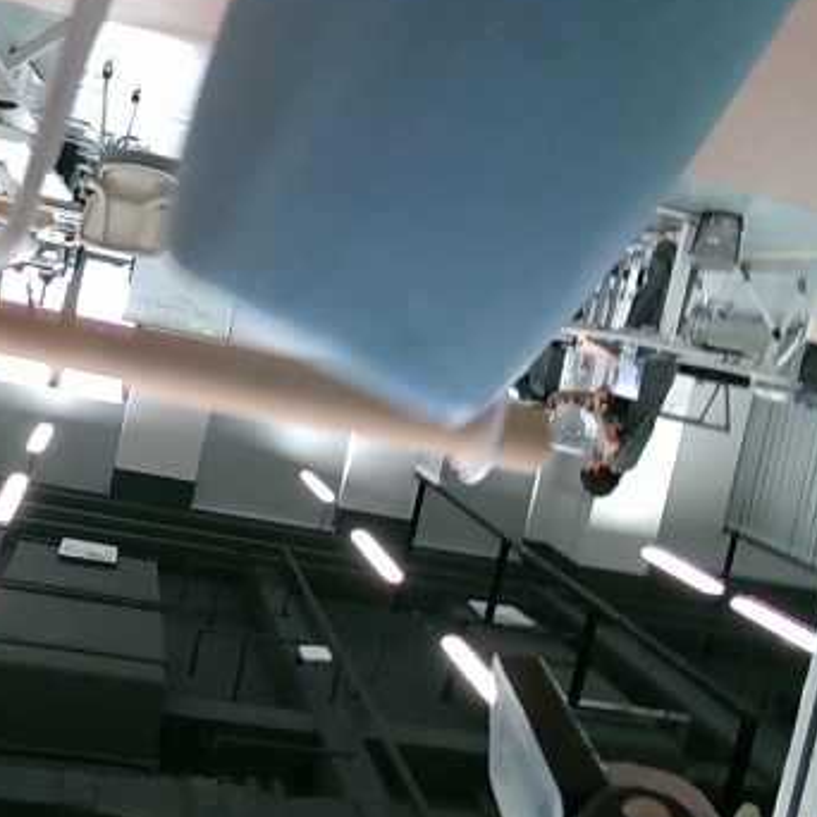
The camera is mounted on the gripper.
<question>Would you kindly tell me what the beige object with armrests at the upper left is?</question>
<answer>It is a chair.</answer>
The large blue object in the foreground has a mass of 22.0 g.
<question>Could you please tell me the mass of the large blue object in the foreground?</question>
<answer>The large blue object has a mass of 22.0 g.</answer>
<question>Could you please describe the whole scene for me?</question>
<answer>The view is upside down and shows an indoor workspace with a dark ceiling, bright strip lights, desks and a beige chair. A large, blurry blue object fills much of the foreground. A dark-haired person can be seen in the background on the right.</answer>
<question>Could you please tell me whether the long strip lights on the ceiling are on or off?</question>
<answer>The strip lights are on.</answer>
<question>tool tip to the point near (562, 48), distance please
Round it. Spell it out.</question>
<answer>twelve centimetres</answer>
